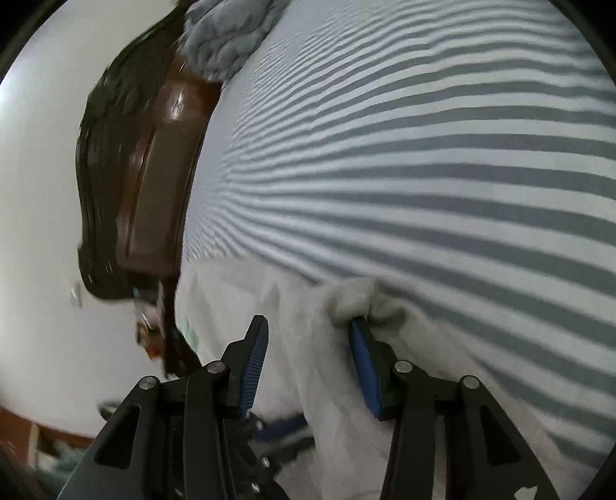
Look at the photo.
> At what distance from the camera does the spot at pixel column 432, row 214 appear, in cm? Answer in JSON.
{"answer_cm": 8.6}
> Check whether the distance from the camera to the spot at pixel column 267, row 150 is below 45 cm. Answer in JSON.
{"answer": true}
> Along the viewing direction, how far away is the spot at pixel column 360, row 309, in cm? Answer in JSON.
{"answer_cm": 10.4}
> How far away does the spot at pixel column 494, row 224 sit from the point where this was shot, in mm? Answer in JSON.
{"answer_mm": 64}
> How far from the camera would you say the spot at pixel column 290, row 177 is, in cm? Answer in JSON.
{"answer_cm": 18.9}
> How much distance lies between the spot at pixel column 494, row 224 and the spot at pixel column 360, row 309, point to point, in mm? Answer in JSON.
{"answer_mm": 68}
